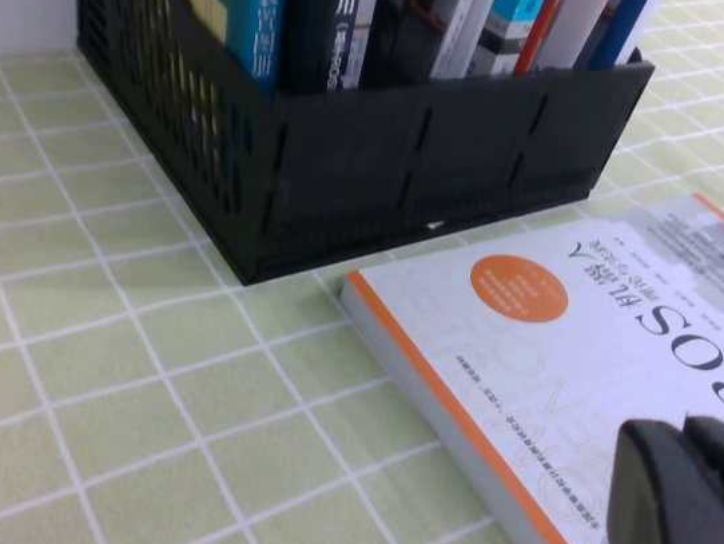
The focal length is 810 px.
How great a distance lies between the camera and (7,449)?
1.025 feet

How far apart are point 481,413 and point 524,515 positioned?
0.159 ft

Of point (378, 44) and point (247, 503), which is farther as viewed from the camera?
point (378, 44)

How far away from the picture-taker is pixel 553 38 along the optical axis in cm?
44.3

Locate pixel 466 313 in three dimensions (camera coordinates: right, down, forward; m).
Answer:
(0.052, 0.020, 0.398)

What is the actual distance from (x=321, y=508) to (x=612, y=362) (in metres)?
0.16

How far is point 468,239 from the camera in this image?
0.48 m

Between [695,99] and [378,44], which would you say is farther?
[695,99]

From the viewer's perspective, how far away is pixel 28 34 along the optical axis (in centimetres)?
54.2

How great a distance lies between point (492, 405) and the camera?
354mm

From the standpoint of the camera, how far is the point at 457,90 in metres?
0.40

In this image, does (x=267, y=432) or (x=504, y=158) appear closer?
(x=267, y=432)

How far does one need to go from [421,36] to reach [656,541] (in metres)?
0.34

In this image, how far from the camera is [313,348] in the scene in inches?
15.17

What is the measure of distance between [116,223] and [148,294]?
0.06 metres

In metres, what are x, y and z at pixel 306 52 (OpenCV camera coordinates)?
(-0.025, -0.099, 0.369)

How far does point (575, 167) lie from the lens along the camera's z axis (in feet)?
1.66

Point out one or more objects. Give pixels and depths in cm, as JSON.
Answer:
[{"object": "book", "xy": [580, 330], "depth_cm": 40.5}, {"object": "holder", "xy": [406, 170], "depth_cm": 41.7}]
